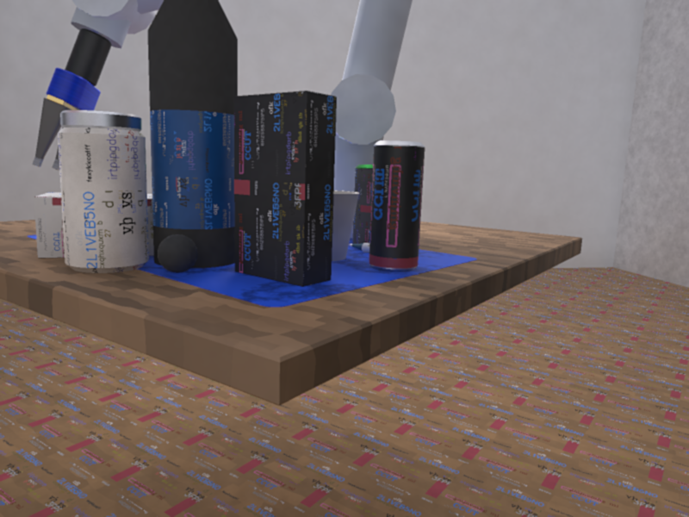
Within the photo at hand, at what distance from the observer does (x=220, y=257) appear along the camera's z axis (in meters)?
0.551

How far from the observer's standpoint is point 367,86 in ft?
2.461

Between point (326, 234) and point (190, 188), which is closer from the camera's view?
point (326, 234)

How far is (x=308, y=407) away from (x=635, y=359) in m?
1.396

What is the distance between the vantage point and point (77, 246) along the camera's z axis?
0.493 metres

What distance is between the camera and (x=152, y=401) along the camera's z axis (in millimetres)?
1636

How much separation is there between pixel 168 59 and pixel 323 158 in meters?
0.182

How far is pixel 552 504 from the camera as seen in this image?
120.0 cm

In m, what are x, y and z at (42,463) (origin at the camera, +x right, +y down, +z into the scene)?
(-0.733, 0.497, 1.291)

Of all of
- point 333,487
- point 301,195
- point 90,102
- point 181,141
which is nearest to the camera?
point 301,195

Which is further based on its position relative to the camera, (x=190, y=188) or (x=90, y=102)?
(x=90, y=102)

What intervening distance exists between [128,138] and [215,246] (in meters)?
0.131

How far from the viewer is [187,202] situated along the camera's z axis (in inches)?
20.73

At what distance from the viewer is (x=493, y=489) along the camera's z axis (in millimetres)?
1247

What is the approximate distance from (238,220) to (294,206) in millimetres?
75

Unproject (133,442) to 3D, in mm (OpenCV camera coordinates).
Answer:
(-557, 484, 1399)

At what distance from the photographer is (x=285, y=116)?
463 millimetres

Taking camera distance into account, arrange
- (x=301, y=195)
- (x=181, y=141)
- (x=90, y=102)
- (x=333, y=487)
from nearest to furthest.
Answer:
(x=301, y=195)
(x=181, y=141)
(x=90, y=102)
(x=333, y=487)

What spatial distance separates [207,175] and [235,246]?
0.251 ft

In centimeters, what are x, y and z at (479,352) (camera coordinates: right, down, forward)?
(55.2, 38.6, 217.7)

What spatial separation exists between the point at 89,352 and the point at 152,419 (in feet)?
2.168

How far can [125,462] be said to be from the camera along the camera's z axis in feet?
4.288
